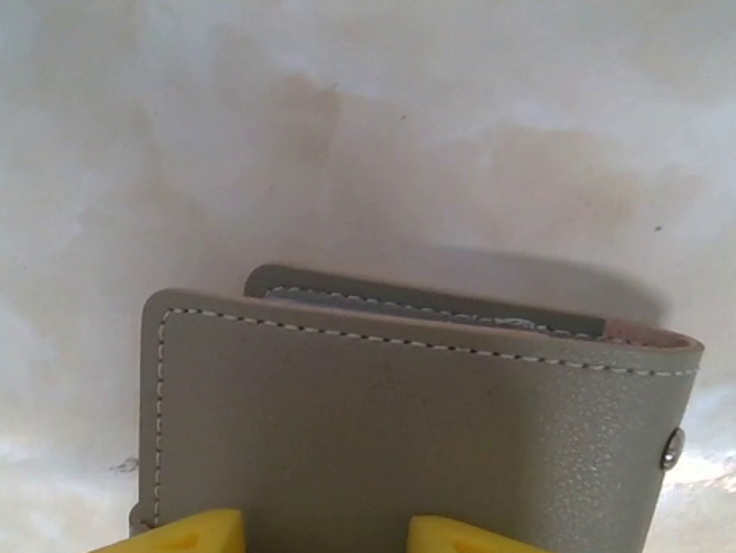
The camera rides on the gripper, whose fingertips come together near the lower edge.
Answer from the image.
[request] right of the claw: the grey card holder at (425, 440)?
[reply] yes
